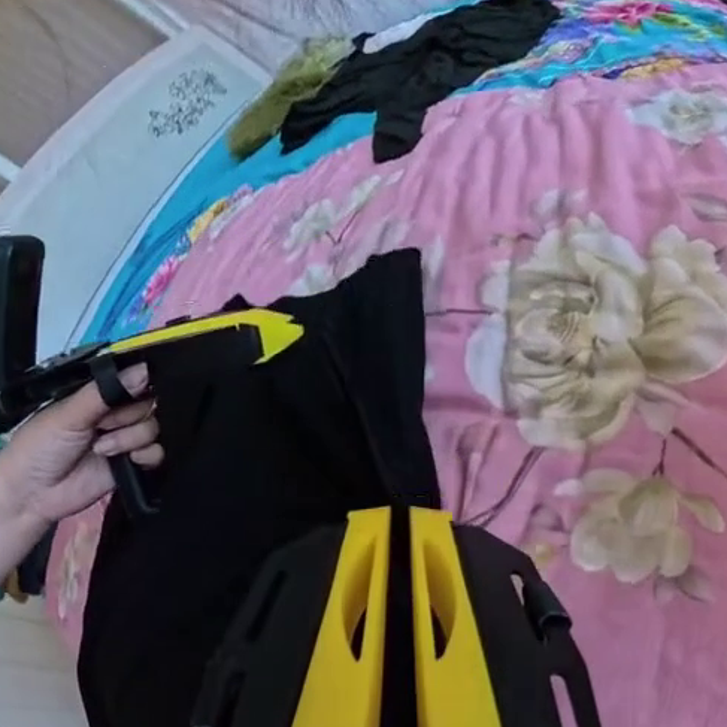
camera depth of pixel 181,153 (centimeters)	155
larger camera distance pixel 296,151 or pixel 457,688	pixel 296,151
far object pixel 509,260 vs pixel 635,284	pixel 509,260
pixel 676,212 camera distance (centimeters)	28
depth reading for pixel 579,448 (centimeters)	23
